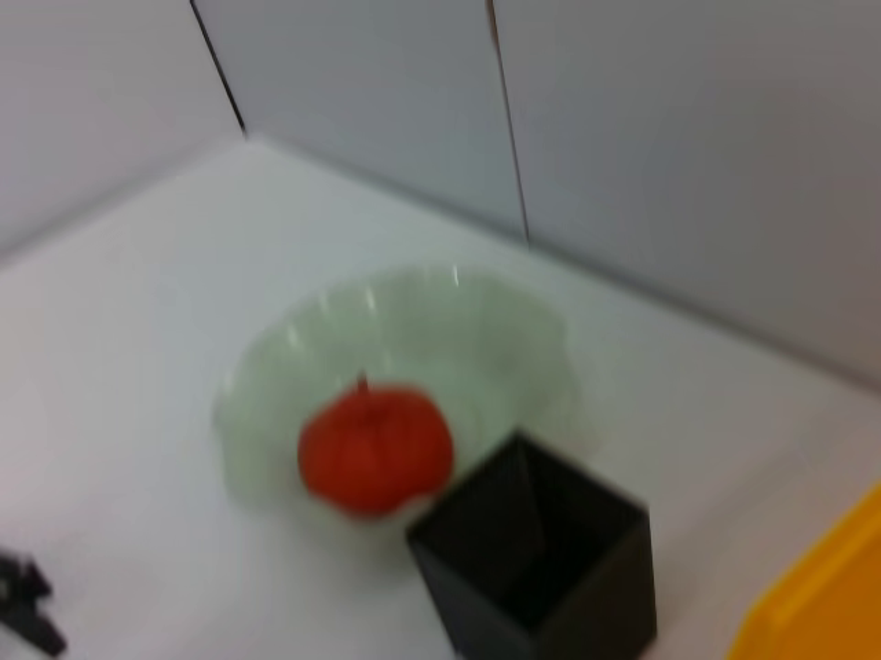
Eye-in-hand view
From where this photo was taken, how far away is the orange at (375, 446), in millimeters? Format: JSON
Answer:
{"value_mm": 463}
How wide is the orange at (375, 446) where the fingers would close on it, in millimeters? Format: JSON
Answer:
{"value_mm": 82}
Compute the depth of the pen holder at (537, 569) in camera coordinates. Measure in millimeters. Format: JSON
Answer:
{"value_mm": 434}
